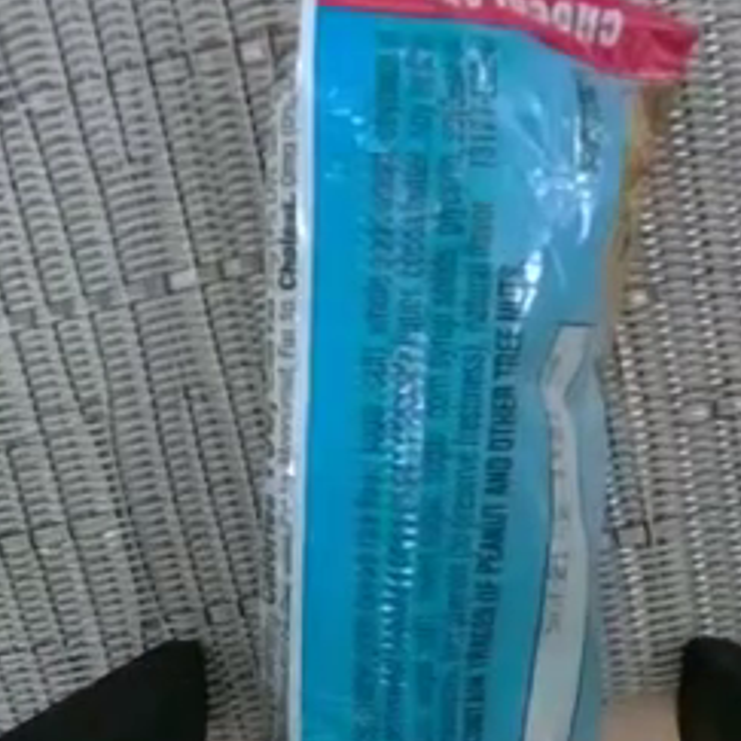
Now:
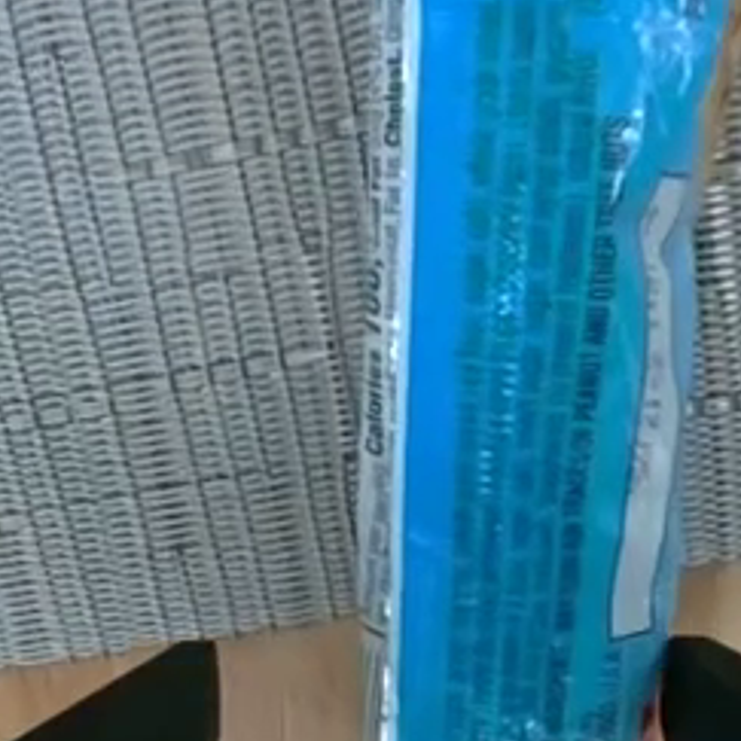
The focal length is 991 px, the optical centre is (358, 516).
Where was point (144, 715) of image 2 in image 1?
on the gripper
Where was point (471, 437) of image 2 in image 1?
moved
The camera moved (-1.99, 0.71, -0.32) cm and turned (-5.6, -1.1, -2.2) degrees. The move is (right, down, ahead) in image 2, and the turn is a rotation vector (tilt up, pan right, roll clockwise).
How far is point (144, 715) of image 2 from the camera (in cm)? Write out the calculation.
Match in image 1: it moves with the camera, so can't triangulate
Estimated depth ≈ 8.4 cm
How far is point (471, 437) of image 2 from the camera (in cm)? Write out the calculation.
Match in image 1: it moved, so can't triangulate
Estimated depth ≈ 8.9 cm
